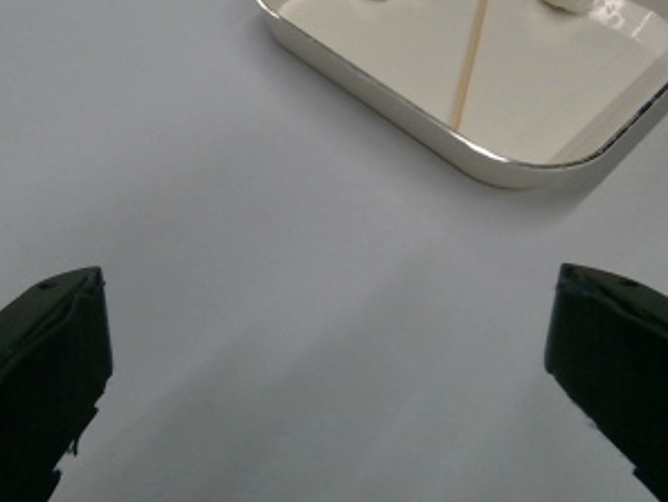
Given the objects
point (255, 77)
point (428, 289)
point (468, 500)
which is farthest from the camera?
point (255, 77)

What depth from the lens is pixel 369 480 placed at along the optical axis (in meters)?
0.120

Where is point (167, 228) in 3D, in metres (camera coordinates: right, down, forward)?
(-0.054, -0.007, 0.152)

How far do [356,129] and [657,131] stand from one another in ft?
0.369

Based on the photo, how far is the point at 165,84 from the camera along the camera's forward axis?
187mm

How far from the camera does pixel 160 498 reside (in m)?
0.112

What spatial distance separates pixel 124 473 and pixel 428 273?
0.331 ft

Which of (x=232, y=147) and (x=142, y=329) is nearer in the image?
(x=142, y=329)

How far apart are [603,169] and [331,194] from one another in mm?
97

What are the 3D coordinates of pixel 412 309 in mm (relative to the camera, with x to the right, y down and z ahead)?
(23, 17, 146)

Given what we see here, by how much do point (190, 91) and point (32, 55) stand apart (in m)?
0.071

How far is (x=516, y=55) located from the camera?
211 mm

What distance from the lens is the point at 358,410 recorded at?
12.9cm

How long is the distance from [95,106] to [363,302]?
0.126 m

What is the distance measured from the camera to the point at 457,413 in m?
0.132

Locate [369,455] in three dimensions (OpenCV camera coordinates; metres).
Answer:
(0.009, 0.051, 0.123)

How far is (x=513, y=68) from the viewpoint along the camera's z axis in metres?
0.206

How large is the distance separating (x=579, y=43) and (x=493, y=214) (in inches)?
4.07

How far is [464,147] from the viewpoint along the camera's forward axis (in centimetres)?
15.9

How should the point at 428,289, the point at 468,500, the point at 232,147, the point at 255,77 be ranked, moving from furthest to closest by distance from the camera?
the point at 255,77, the point at 232,147, the point at 428,289, the point at 468,500

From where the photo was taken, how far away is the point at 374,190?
0.553 ft

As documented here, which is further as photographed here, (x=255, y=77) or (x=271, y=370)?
(x=255, y=77)

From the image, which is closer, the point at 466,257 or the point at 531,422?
the point at 531,422
